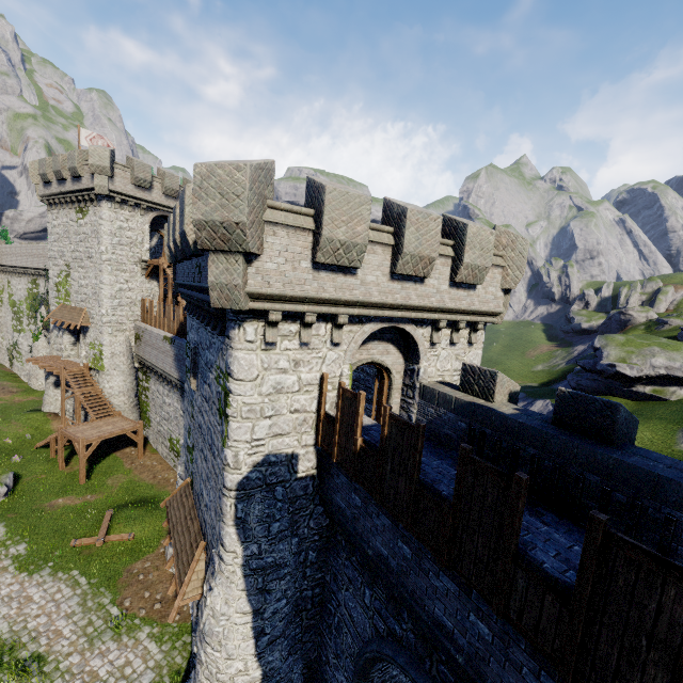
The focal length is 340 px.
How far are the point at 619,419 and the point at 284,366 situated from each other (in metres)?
8.01

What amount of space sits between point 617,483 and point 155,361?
27.6 metres

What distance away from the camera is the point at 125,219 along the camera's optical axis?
27781 mm

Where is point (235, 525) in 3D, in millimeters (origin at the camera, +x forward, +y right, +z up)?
(9477, -2947, -5108)

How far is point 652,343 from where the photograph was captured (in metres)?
41.1

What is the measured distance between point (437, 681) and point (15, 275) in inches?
2266

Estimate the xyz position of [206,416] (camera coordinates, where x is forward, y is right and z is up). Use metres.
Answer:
(11.84, -4.68, -2.61)

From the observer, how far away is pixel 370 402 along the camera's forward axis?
17141 millimetres

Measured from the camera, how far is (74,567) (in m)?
16.9

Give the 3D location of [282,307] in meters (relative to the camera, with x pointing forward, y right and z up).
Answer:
(8.65, -1.50, 0.85)

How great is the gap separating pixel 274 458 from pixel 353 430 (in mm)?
2766

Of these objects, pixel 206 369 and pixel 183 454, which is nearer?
pixel 206 369

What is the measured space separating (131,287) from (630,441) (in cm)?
3302

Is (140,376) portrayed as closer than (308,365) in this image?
No

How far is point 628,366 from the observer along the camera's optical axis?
3916 centimetres

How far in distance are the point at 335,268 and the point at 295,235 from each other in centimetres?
139

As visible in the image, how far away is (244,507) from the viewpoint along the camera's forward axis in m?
9.45

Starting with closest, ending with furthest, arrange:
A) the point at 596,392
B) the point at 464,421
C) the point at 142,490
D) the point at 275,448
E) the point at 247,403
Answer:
the point at 247,403, the point at 275,448, the point at 464,421, the point at 142,490, the point at 596,392

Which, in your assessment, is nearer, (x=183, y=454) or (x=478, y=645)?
(x=478, y=645)

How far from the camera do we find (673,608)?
3404mm

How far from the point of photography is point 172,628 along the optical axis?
47.2 ft

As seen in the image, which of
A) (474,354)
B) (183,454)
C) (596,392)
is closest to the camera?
(474,354)

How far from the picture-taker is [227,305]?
8.12 metres
